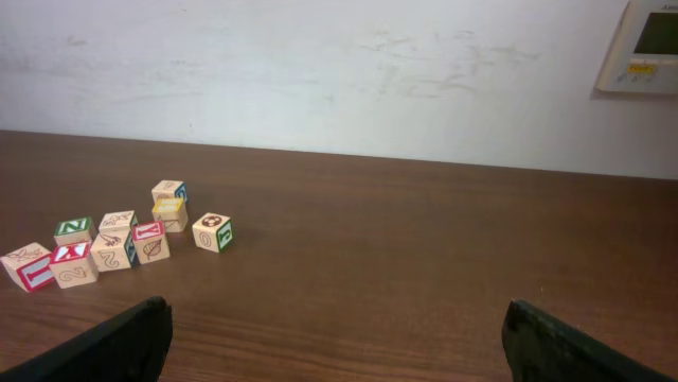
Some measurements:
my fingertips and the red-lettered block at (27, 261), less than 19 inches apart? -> yes
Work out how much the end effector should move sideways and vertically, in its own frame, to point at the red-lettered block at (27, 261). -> 11.4 inches left, 4.8 inches down
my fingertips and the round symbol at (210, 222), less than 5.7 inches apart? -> no
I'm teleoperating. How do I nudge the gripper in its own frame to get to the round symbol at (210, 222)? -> 5.6 inches left, 4.8 inches down, 10.3 inches forward
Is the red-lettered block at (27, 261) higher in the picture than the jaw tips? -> yes
